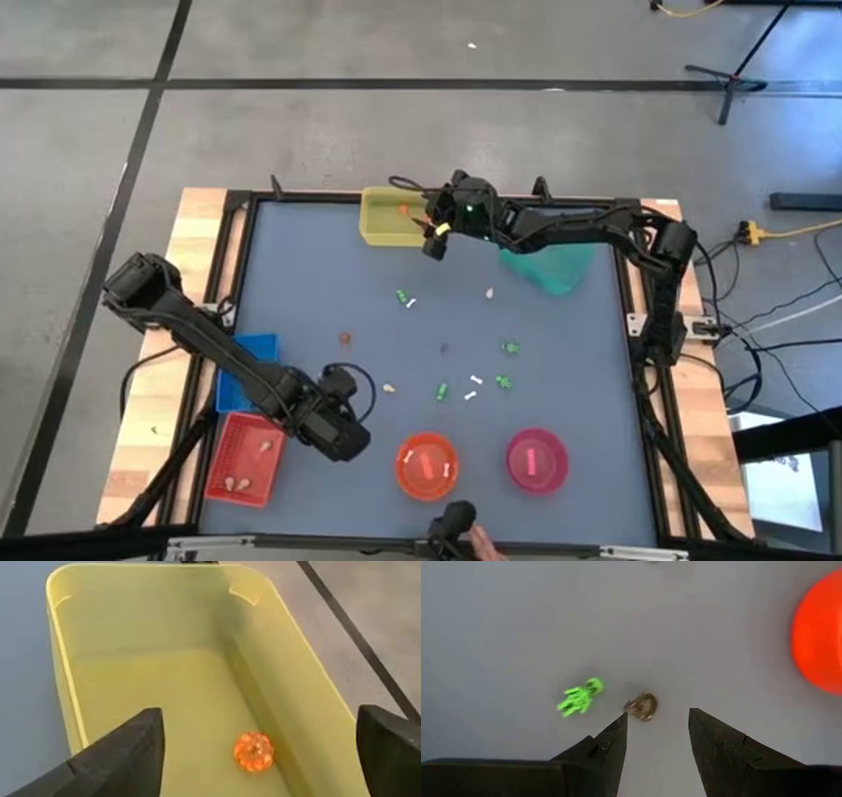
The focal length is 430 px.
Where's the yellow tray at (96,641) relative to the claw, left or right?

Left.

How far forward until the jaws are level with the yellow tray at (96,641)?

About 143 mm.

